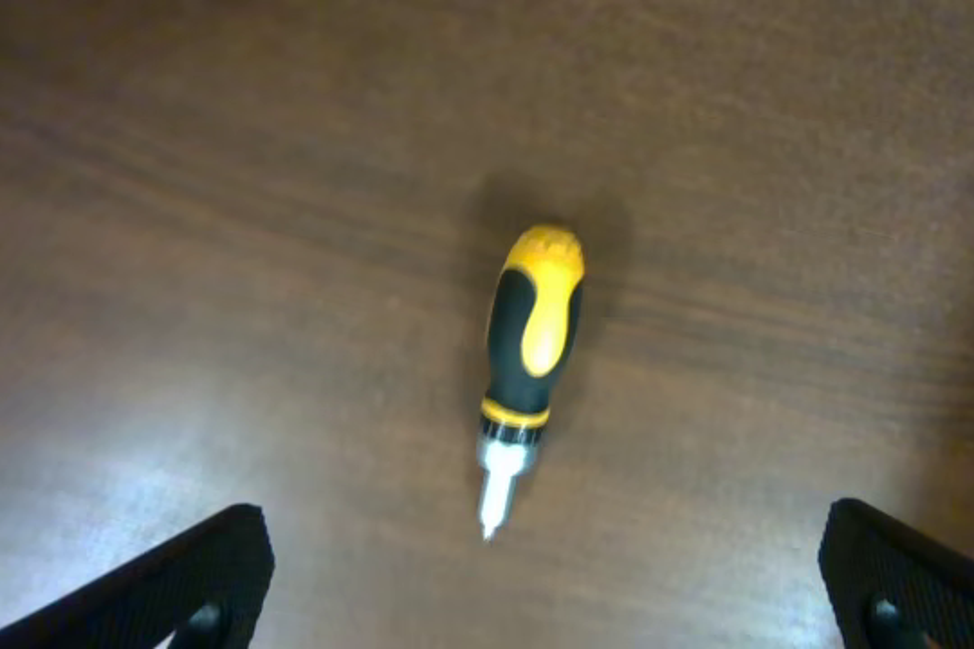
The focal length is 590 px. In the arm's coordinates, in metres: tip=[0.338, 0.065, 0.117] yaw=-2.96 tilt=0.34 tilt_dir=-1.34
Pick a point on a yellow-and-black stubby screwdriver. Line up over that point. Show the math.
Yellow-and-black stubby screwdriver: pixel (534, 318)
Spot straight below the gripper: (553, 389)
Gap right in the image ≈ -0.006 m
Gap up in the image ≈ 0.026 m
Image right, in the arm's axes = (cos(yaw), sin(yaw)) = (cos(-2.96), sin(-2.96)) = (-0.984, -0.181)
Image up, in the arm's axes = (-sin(yaw), cos(yaw)) = (0.181, -0.984)
Move = gap right × image right + gap up × image up = -0.006 × (-0.984, -0.181) + 0.026 × (0.181, -0.984) = (0.011, -0.024) m
New position = tip + move = (0.338, 0.065) + (0.011, -0.024) = (0.349, 0.041) m
Length of the move = √(0.011² + (-0.024)²) = 0.026 m
Lined up to begin with (within 0.02 m)? 0.026 ≥ 0.02, so no
